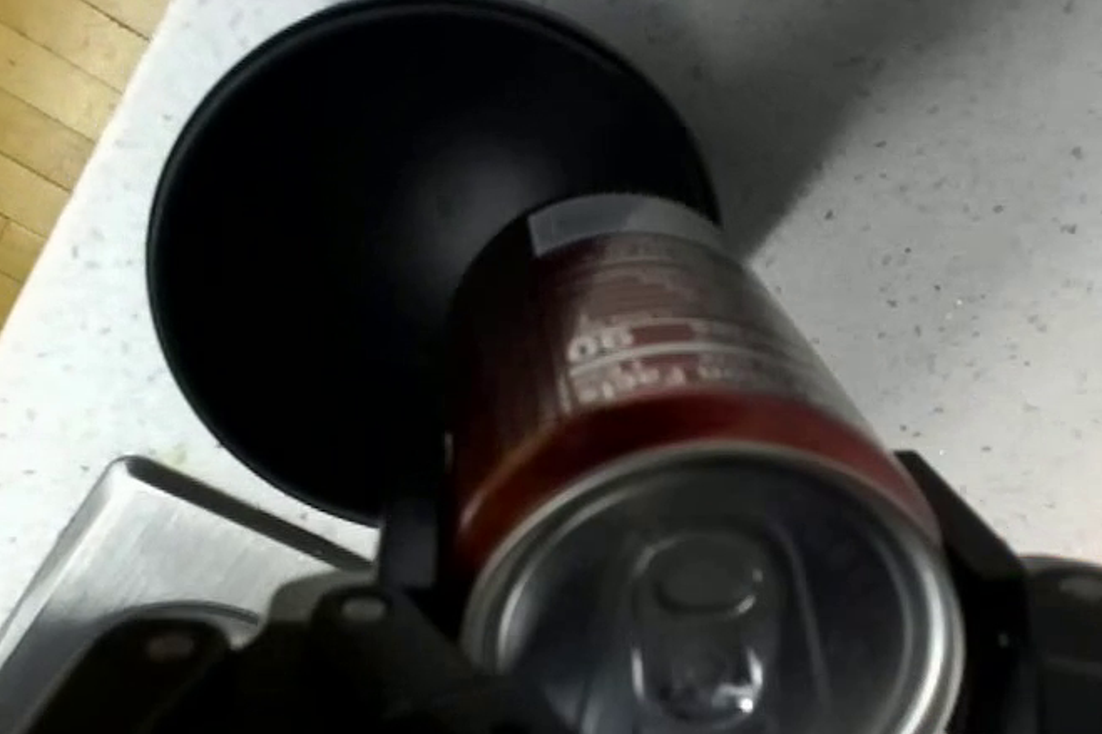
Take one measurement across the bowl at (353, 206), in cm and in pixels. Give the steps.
Real span ≈ 11.4 cm
Opposite edges: (186, 398), (592, 37)
Span in the image = √((592 − 186)² + (398 − 37)²) = 543 px
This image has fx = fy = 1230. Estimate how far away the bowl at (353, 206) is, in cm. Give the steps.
Distance = focal length × real span / span in the image = 1230 × 11.4 / 543 = 25.8 cm
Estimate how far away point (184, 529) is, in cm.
35.2
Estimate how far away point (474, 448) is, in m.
0.15
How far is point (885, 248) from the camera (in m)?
0.31
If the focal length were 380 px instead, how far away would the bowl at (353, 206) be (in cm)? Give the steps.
Distance = focal length × real span / span in the image = 380 × 11.4 / 543 = 8.0 cm
